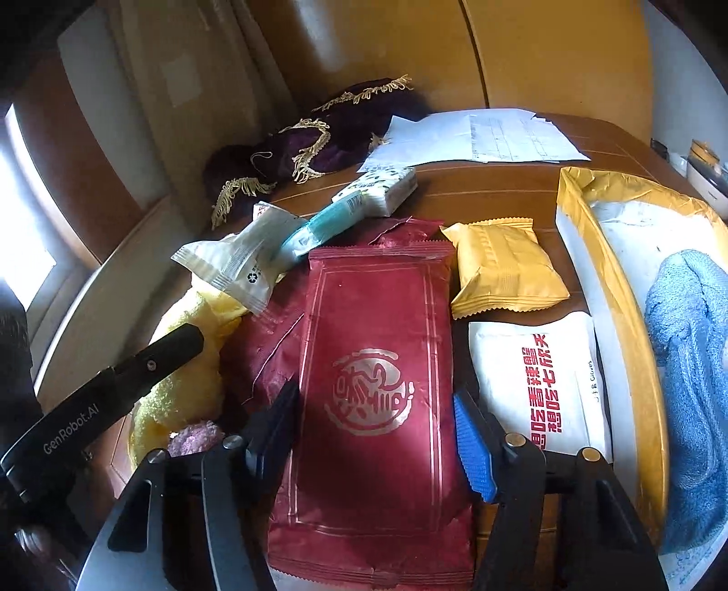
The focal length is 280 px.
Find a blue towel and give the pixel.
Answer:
(692,364)

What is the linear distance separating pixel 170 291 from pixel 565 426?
40.6 cm

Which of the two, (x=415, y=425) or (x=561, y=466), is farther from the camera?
(x=415, y=425)

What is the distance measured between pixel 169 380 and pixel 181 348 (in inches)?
0.79

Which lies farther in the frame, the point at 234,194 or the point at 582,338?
the point at 234,194

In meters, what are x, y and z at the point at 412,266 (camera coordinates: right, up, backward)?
(0.021, 0.024, -0.143)

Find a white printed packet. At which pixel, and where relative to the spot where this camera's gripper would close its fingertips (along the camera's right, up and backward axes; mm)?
(537, 382), offset (72, 6, 26)

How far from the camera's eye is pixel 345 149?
1.108 ft

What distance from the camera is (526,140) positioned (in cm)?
27.8

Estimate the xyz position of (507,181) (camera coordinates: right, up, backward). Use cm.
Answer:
(13.1, 12.5, -22.4)

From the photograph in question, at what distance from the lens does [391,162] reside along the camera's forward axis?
1.030ft

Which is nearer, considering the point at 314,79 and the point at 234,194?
the point at 234,194

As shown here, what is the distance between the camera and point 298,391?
0.367ft

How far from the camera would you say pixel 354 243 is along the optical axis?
18.4 cm

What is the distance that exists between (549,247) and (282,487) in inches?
8.11

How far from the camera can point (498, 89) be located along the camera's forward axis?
367 millimetres

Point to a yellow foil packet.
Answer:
(503, 268)

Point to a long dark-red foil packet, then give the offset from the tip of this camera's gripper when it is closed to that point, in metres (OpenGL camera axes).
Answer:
[373,396], offset (0.000, 0.003, 0.021)

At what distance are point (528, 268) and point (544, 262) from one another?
0.012 meters

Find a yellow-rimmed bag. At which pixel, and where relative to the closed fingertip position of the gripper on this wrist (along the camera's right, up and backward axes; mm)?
(605, 273), offset (110, 55, 33)

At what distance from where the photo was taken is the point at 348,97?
0.388m

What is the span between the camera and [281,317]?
161 millimetres
